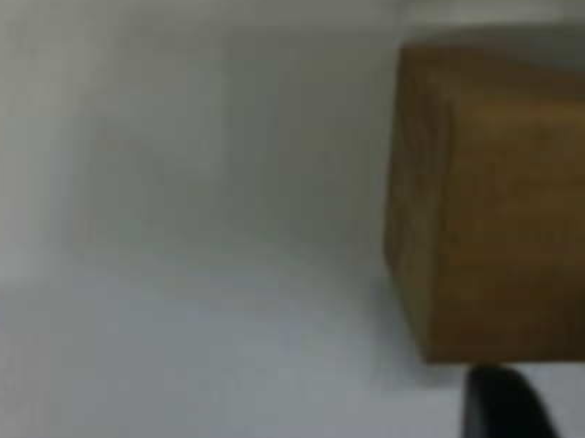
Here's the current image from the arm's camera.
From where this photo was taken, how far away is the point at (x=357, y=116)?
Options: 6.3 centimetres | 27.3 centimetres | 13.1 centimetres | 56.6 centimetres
13.1 centimetres
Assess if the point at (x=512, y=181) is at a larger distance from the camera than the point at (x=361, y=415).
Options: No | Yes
No
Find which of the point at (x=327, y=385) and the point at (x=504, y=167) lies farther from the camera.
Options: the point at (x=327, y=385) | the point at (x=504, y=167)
the point at (x=327, y=385)
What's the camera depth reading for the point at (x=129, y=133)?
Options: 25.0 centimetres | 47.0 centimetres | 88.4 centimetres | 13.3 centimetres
13.3 centimetres
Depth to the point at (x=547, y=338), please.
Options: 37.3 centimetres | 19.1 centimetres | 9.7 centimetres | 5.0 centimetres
9.7 centimetres
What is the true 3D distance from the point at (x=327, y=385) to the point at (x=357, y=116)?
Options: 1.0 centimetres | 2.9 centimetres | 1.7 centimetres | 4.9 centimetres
4.9 centimetres
